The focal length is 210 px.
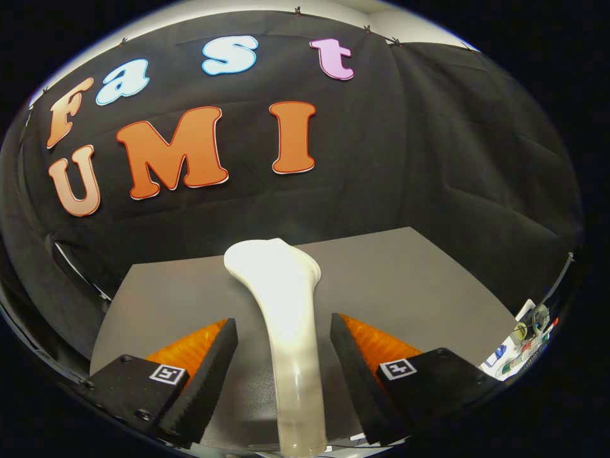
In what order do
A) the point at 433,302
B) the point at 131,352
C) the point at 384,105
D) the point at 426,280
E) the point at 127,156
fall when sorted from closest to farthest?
the point at 131,352
the point at 433,302
the point at 426,280
the point at 127,156
the point at 384,105

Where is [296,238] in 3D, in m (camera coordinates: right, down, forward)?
(-0.039, 0.049, 0.975)

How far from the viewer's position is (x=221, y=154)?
66.0 centimetres

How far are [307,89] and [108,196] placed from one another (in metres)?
0.906

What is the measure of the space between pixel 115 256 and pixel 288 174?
856 mm

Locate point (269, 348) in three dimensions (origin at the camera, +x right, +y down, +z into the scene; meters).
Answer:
(-0.030, 0.128, 0.163)

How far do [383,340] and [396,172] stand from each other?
1.060m

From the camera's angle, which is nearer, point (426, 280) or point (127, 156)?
point (426, 280)

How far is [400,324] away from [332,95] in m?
0.910

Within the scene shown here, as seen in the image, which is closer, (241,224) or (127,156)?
(127,156)

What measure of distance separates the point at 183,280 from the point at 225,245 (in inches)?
24.84

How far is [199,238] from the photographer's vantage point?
0.773 m

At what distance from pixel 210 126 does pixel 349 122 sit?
0.565 m

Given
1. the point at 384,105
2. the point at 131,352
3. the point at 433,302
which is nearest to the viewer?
the point at 131,352

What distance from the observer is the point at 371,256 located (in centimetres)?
30.0

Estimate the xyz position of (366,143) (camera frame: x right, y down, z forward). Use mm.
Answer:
(290, -450, 857)

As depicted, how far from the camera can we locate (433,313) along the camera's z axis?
0.639 ft

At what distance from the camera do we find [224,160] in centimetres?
67.6

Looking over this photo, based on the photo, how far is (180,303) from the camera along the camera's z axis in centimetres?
19.7

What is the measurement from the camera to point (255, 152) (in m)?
0.712

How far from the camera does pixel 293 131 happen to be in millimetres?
727

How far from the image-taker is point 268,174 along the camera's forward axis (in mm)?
775

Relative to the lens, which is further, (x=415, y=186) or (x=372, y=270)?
(x=415, y=186)
